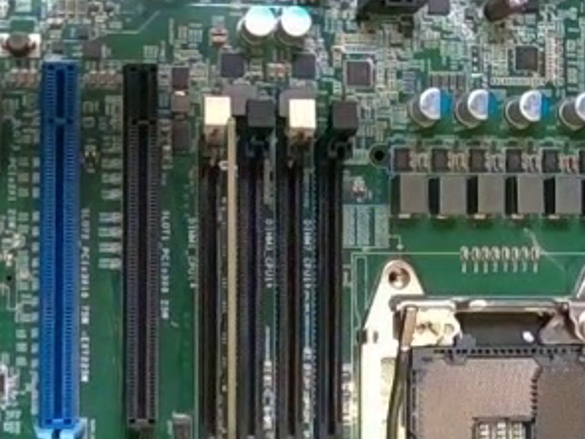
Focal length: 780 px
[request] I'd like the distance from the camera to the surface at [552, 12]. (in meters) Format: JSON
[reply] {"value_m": 0.228}
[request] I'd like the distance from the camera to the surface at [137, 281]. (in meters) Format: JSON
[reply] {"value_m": 0.198}
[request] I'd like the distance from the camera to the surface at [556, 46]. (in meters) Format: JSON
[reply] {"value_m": 0.228}
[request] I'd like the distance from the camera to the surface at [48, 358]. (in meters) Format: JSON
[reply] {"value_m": 0.187}
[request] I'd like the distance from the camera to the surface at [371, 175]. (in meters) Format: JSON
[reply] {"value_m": 0.215}
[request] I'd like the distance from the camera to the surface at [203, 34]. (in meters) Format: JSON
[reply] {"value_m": 0.208}
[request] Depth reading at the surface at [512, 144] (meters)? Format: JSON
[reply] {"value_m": 0.223}
